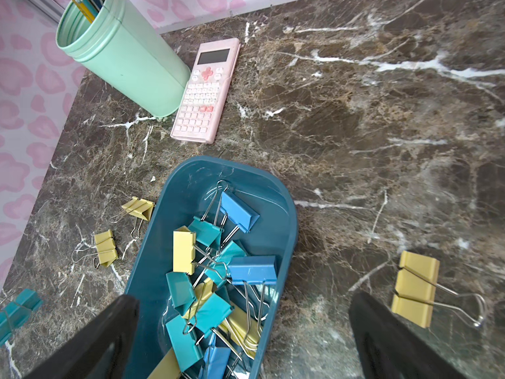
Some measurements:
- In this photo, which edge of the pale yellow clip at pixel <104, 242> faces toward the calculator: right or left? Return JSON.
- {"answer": "right"}
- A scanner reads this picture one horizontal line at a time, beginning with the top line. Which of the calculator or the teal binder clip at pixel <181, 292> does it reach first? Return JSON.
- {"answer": "the calculator"}
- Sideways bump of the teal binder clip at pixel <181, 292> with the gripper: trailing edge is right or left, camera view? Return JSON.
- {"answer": "right"}
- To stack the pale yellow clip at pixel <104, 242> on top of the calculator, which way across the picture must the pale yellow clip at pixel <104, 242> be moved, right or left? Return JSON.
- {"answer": "right"}
